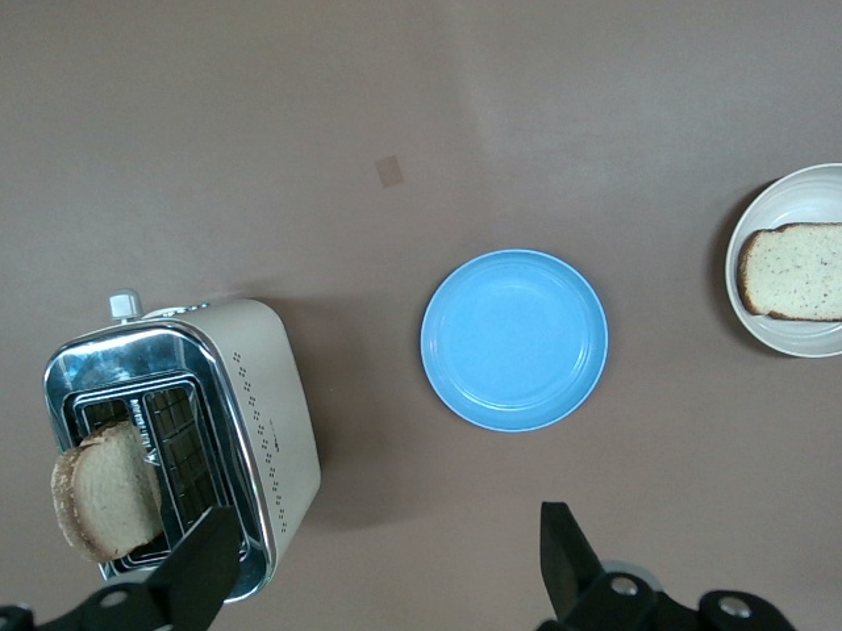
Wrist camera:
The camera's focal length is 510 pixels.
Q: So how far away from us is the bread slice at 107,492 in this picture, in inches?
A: 15 in
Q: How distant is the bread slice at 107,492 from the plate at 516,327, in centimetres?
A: 40 cm
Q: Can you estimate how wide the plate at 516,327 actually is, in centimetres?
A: 20 cm
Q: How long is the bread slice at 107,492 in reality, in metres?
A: 0.10 m
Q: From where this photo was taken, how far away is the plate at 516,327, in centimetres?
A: 55 cm
